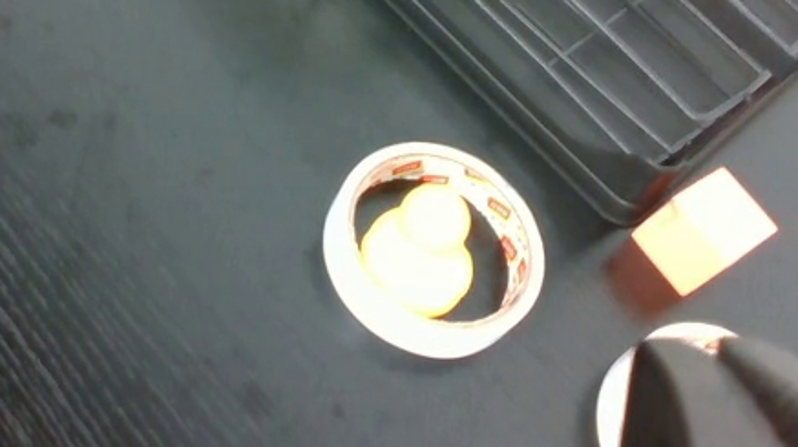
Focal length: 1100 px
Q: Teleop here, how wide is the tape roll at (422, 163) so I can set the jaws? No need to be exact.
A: 9cm
